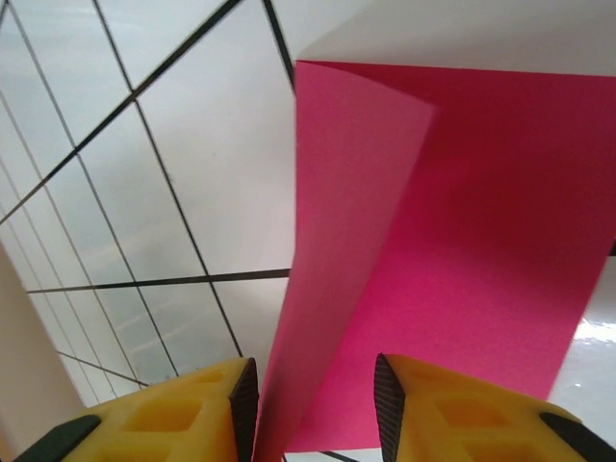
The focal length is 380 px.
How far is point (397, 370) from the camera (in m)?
0.079
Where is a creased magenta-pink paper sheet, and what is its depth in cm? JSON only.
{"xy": [456, 188], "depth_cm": 10.2}
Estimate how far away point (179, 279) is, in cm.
22.8
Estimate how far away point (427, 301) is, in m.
0.120
